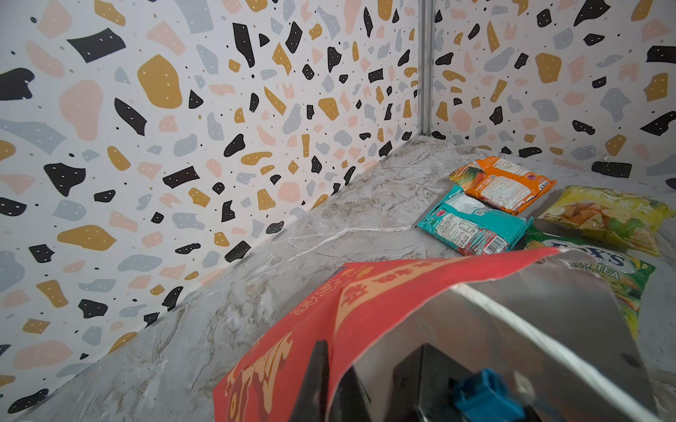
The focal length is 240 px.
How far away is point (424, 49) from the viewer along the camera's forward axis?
62.3cm

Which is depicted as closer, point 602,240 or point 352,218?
point 602,240

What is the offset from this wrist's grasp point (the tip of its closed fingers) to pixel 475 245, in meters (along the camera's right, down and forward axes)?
(0.230, -0.011, 0.289)

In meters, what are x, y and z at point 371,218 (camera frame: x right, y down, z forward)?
(0.082, -0.001, 0.516)

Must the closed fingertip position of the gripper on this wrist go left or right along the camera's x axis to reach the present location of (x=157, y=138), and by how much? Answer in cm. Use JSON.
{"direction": "left", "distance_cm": 27.5}

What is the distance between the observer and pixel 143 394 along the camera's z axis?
0.356 m

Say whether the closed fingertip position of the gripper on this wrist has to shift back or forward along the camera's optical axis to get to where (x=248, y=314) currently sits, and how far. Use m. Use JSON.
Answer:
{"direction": "forward", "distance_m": 0.320}

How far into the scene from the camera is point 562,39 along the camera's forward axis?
1.489 feet

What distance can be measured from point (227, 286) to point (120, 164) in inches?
10.10

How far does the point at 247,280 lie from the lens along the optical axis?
18.45 inches

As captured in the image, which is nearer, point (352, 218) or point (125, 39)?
point (125, 39)

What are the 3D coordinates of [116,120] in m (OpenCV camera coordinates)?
(-0.305, -0.131, 0.331)

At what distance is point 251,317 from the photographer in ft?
1.346

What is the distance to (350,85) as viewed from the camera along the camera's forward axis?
1.787 feet

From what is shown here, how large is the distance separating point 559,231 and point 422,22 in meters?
0.552

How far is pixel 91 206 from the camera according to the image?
1.142 feet

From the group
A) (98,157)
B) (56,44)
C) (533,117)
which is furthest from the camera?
(533,117)

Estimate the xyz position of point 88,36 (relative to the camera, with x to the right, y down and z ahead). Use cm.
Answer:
(-30.0, -21.0, 28.8)

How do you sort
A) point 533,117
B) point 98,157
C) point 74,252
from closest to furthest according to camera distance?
point 98,157, point 74,252, point 533,117

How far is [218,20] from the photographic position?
1.174ft

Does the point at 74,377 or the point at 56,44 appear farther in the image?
the point at 74,377

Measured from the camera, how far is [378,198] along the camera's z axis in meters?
0.559

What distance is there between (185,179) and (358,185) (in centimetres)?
37.9

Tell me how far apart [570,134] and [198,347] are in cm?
83.3

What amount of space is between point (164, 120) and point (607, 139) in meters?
0.818

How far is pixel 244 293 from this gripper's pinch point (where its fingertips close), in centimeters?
40.1

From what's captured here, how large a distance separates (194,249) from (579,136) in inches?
32.68
